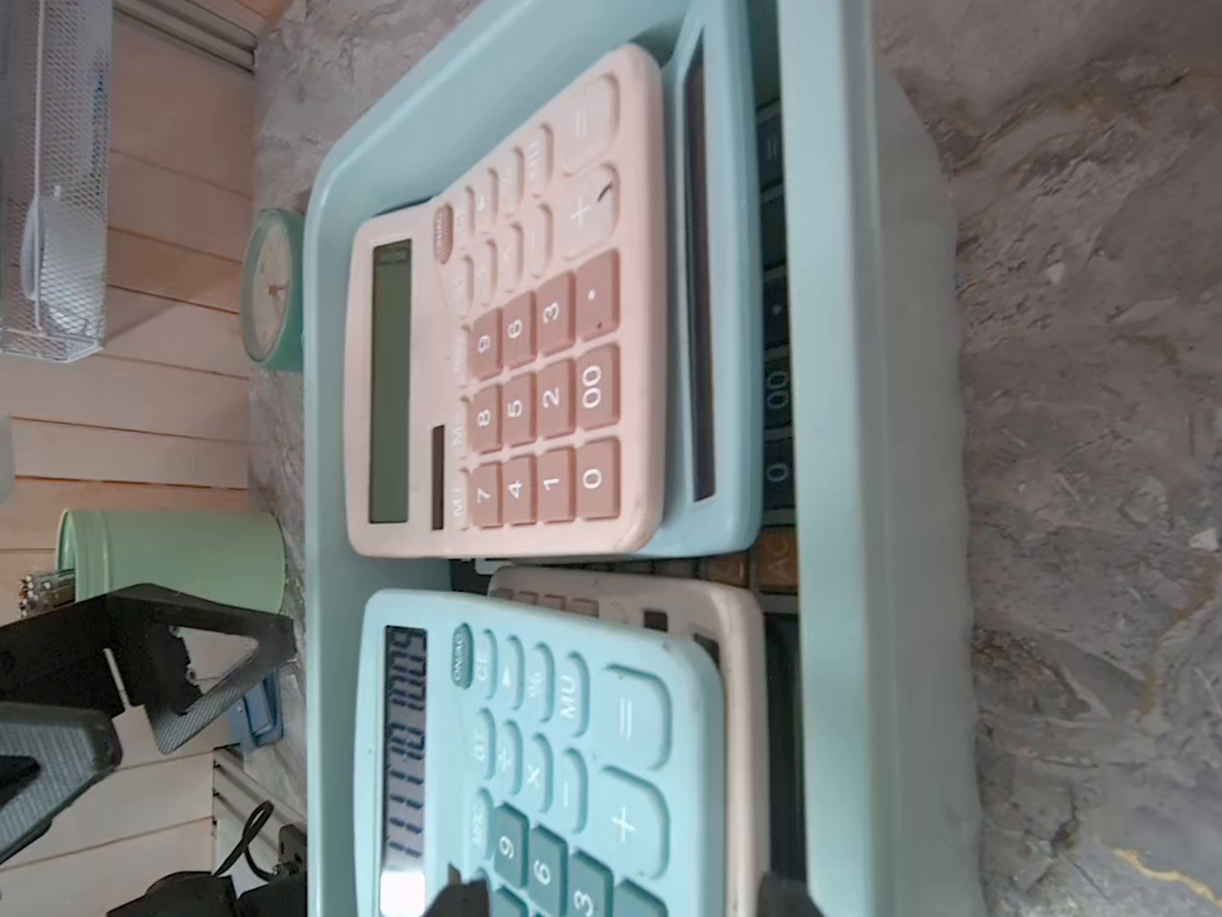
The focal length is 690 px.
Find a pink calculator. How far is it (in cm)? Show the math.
Pixel: (506, 293)
Edge pixels: (506, 139), (506, 556)
Size in pixels = 556 - 139 = 417 px
Real size ~ 11.7 cm
Distance = focal length * real size / size in pixels = 690 * 11.7 / 417 = 19.4 cm
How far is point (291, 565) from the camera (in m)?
0.643
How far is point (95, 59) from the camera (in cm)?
60.7
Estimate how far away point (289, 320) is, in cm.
55.6
